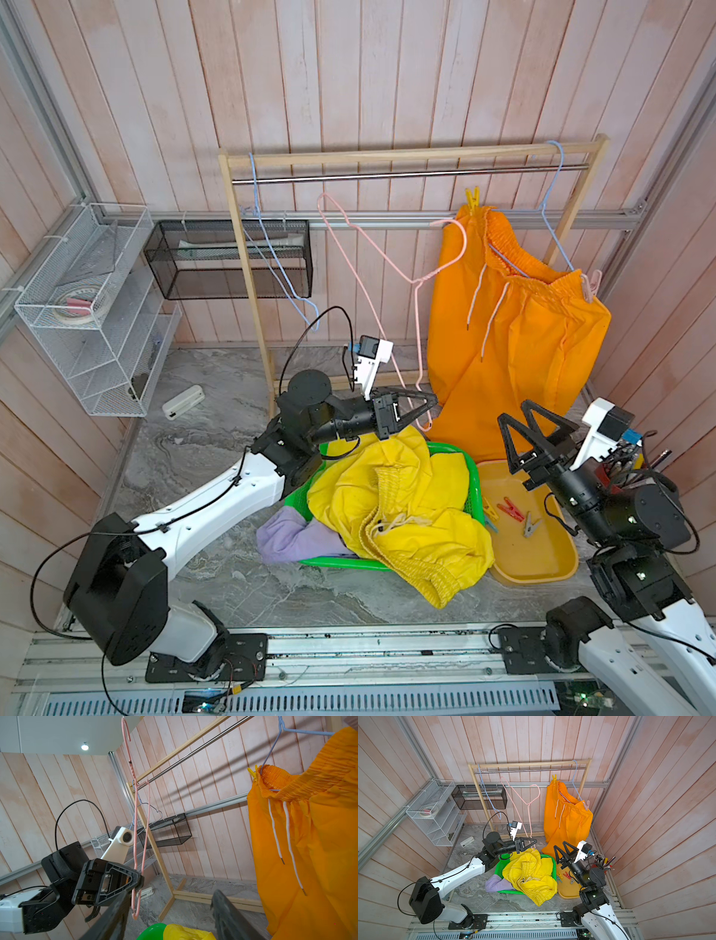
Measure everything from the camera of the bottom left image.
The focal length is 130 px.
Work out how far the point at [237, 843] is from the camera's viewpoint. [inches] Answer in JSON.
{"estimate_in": 23.8}
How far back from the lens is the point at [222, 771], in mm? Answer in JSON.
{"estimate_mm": 554}
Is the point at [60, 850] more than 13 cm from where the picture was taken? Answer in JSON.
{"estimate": true}
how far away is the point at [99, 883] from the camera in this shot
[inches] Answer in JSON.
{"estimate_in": 8.3}
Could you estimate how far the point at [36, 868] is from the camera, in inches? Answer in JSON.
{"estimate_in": 22.3}
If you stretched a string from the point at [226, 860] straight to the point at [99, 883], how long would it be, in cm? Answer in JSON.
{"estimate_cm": 61.7}
